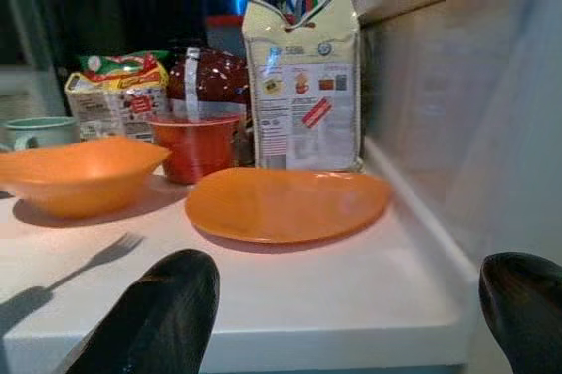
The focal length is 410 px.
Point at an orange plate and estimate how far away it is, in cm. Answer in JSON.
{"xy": [330, 204], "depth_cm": 45.6}
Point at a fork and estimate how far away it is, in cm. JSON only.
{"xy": [129, 241], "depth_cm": 37.6}
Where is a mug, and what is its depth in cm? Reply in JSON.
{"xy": [30, 133], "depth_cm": 50.0}
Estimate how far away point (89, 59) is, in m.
0.657
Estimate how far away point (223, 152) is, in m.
0.520
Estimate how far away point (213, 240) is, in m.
0.376
